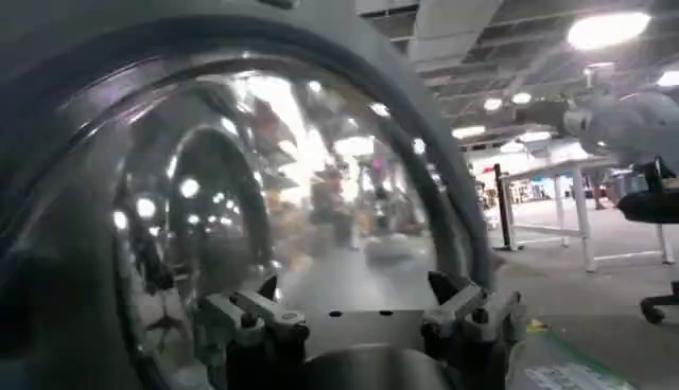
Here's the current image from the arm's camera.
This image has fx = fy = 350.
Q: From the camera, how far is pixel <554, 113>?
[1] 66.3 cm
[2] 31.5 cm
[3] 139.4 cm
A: 1
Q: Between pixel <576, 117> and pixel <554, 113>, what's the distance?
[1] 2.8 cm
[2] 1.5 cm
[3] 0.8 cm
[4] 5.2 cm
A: 4
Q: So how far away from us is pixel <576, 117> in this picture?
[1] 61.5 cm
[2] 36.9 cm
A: 1
